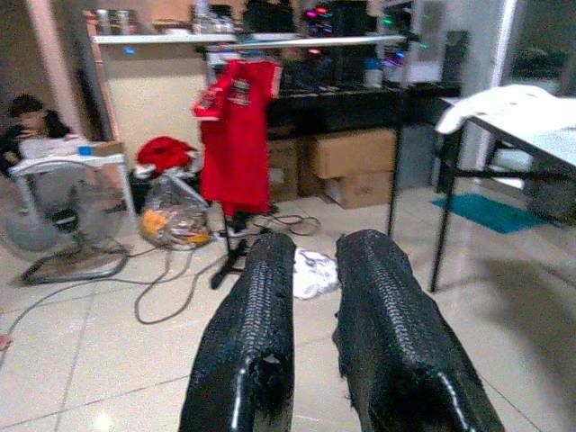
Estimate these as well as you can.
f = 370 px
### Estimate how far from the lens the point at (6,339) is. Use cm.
About 125.7 centimeters

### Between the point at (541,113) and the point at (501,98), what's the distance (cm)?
About 11.6 centimeters

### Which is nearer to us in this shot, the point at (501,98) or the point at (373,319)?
The point at (373,319)

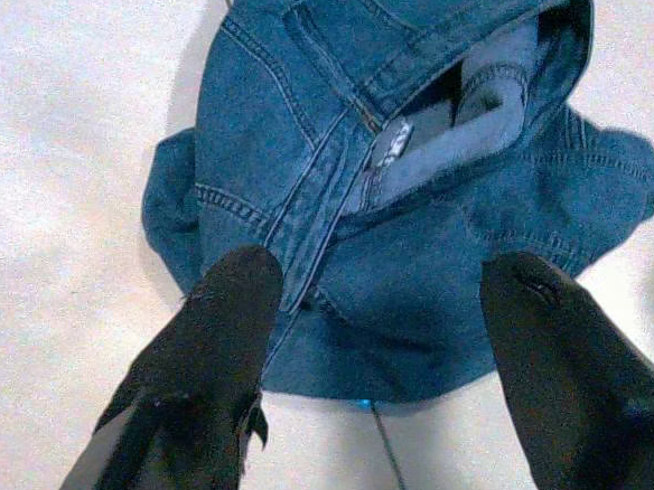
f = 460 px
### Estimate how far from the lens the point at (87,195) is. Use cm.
About 32.9 centimeters

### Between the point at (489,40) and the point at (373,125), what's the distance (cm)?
About 9.7 centimeters

